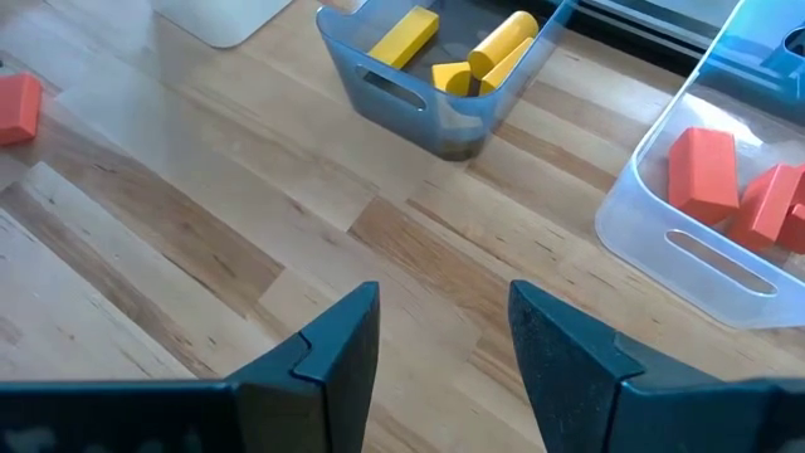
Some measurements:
### As a shutter curtain closes across the frame starting from the right, which is hidden last, the yellow bar block @ [450, 73] or the red bar block @ [702, 170]?
The yellow bar block

### If the yellow bar block @ [450, 73] were exchanged with the red bar block @ [702, 170], would the yellow bar block @ [450, 73] have to travel leftward in the camera's view?
No

### Which of the red bar block @ [702, 170] or the yellow bar block @ [450, 73] sits with a smaller gap to the image's lower border?
The red bar block

